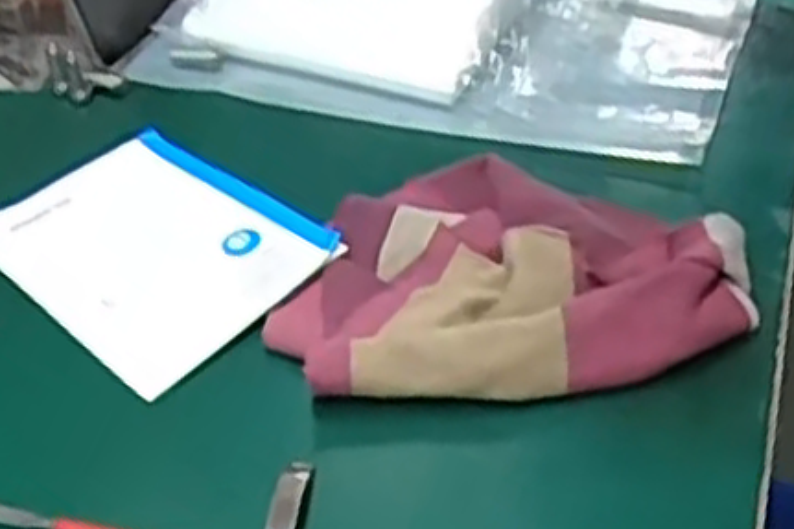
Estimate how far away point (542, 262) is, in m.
0.465
